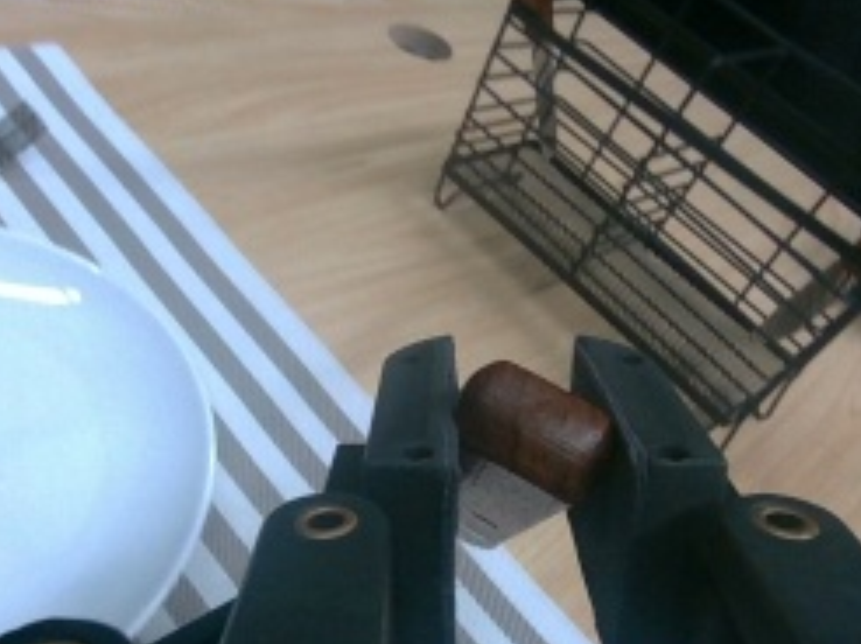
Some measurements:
Tip to tip, the wooden handle at [530, 425] measures about 1.9 centimeters.
The span of the wooden handle at [530, 425] from edge to edge is 1.2 centimeters.
Along the camera's viewing axis, the wooden handle at [530, 425] is 9.1 centimeters out.
